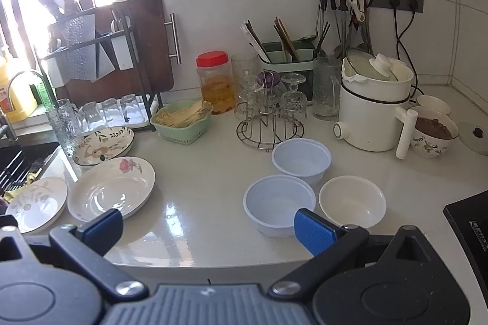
- If the image were flipped top to bottom before planning, on which side, right or left, would the leaf-patterned plate at x=103, y=144 appear?
= left
- Would a person facing the camera need to reach to their left to get the floral plate at x=121, y=183?
= no
- Turning the photo upside down by spinning it 180 degrees, on which side would the leaf-patterned plate at x=103, y=144 appear, left or right?
= right
